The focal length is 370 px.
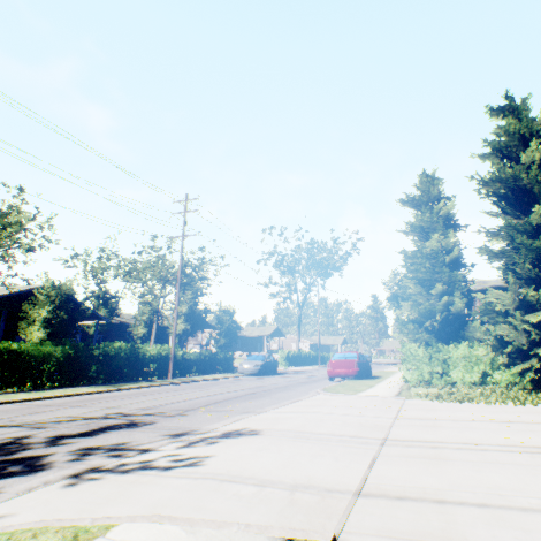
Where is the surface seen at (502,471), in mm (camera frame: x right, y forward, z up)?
(2868, 4392, -2466)

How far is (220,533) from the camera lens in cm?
298

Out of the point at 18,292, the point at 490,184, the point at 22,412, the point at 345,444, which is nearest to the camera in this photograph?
the point at 345,444

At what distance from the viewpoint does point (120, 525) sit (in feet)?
10.5

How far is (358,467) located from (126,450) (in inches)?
139

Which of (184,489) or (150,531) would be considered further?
(184,489)

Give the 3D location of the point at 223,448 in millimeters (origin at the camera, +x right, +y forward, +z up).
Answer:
(-661, 5839, -2674)

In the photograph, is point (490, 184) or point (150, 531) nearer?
point (150, 531)

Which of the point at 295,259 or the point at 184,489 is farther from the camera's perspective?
the point at 295,259

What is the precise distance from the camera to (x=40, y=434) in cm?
760

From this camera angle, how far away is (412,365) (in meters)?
17.2

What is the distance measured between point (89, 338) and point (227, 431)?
134 feet

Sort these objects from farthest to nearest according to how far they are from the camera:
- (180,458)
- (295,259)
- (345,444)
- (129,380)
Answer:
(295,259), (129,380), (345,444), (180,458)

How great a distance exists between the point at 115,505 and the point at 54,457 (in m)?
2.61

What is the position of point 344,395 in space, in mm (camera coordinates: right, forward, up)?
(2638, 12792, -4298)

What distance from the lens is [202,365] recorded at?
2959 centimetres

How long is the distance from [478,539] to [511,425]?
18.1 ft

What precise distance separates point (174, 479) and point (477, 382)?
15782 millimetres

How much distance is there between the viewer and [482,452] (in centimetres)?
524

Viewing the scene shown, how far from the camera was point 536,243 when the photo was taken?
1236 centimetres

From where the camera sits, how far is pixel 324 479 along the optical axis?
4339mm

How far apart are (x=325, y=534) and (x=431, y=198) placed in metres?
22.1

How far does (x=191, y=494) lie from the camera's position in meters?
3.93
